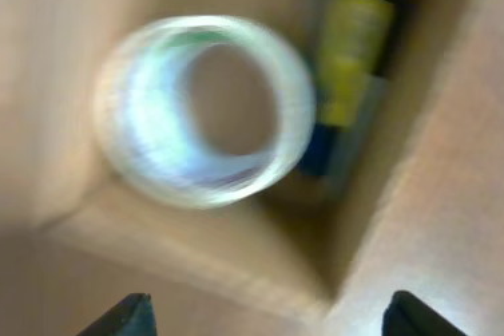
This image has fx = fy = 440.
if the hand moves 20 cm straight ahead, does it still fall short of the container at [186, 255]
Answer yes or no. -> No.
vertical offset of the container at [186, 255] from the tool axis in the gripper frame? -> Down: 5.4 cm.
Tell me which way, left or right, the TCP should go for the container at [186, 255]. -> left
